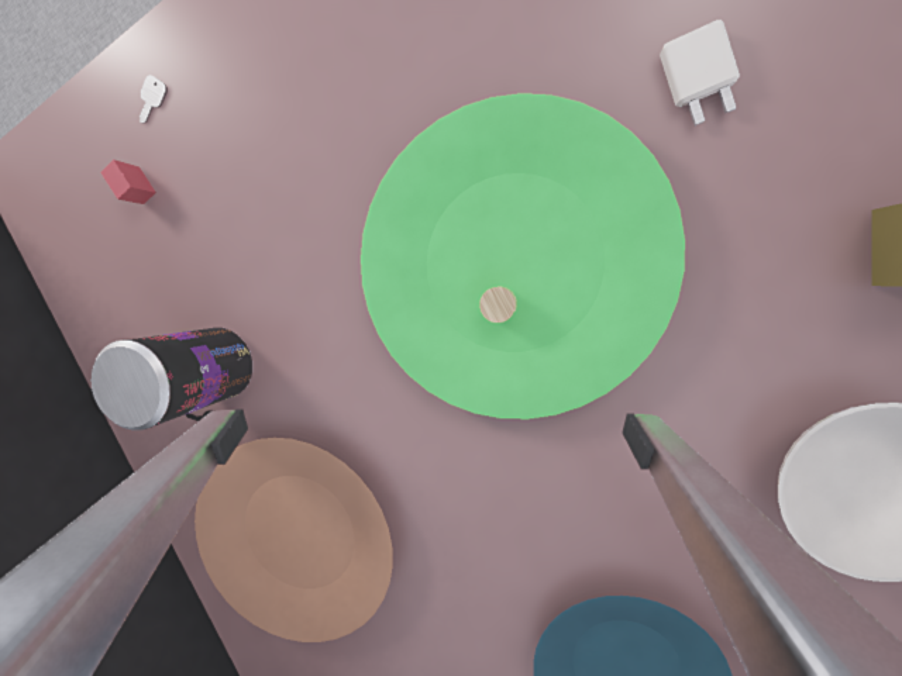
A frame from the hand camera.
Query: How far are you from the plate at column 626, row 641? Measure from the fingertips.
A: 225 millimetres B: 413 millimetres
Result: B: 413 millimetres
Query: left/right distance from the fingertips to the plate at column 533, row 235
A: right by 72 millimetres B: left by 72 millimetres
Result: A: right by 72 millimetres
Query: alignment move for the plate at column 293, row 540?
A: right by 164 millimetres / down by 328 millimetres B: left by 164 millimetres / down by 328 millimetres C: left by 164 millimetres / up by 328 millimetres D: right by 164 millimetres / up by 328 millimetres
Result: B: left by 164 millimetres / down by 328 millimetres
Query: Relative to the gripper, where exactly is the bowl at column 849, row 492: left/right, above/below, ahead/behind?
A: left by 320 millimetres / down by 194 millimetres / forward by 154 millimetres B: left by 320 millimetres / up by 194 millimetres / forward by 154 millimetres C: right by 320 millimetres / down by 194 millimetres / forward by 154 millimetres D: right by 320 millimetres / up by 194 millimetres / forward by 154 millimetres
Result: C: right by 320 millimetres / down by 194 millimetres / forward by 154 millimetres
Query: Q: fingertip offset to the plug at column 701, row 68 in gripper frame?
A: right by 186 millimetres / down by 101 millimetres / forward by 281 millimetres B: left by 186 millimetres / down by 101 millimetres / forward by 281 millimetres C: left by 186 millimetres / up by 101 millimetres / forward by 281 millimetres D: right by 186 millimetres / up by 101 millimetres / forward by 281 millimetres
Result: D: right by 186 millimetres / up by 101 millimetres / forward by 281 millimetres
